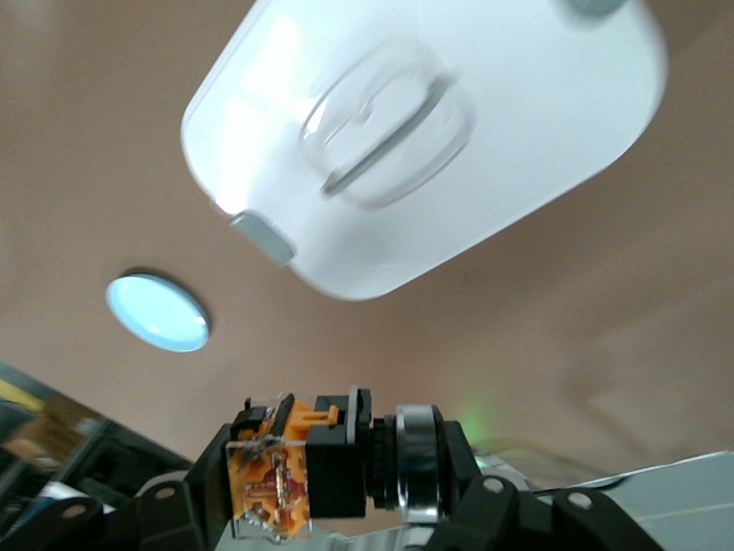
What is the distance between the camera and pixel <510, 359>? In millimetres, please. 676mm
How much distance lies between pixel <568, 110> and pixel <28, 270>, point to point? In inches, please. 37.3in
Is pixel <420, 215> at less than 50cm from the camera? Yes
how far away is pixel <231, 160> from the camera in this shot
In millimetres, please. 369mm
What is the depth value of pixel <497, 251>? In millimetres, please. 554mm
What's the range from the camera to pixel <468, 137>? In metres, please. 0.314m
